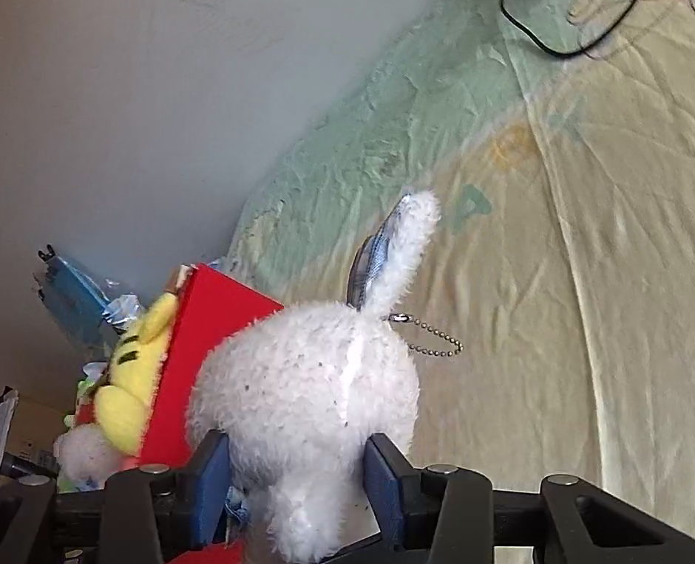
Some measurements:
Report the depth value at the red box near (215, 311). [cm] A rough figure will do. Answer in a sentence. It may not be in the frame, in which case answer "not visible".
Looking through the camera, the red box near (215, 311) is about 35cm away.

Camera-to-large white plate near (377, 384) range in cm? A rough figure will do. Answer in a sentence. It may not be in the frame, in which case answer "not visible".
not visible

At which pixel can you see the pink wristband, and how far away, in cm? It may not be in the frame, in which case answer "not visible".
not visible

